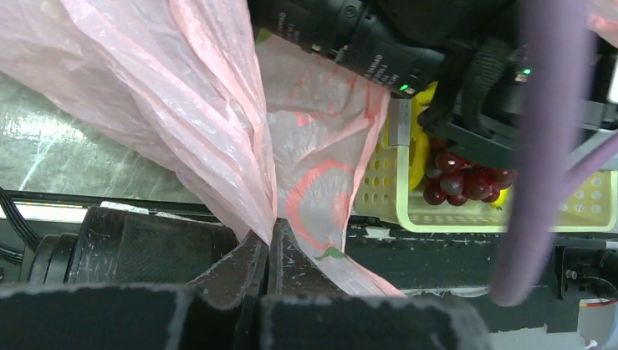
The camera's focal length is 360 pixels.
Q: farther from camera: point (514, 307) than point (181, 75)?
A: Yes
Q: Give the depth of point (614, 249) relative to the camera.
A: 21.1 inches
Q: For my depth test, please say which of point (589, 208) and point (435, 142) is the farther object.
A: Point (589, 208)
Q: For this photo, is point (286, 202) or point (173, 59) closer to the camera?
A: Point (173, 59)
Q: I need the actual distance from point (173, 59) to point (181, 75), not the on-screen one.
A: 0.3 inches
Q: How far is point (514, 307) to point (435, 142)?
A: 10.4 inches
